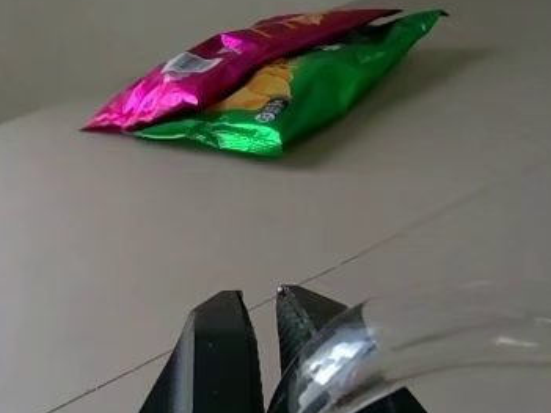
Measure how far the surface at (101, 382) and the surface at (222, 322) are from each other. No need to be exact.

6 in

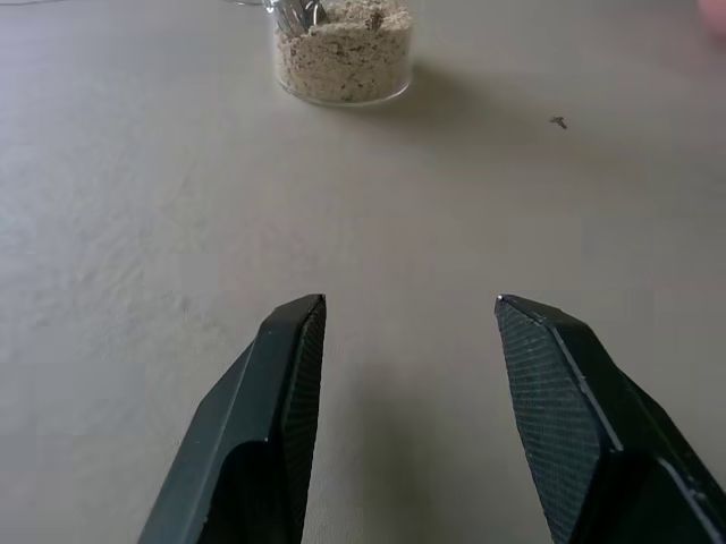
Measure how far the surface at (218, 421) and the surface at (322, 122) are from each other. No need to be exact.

6 in

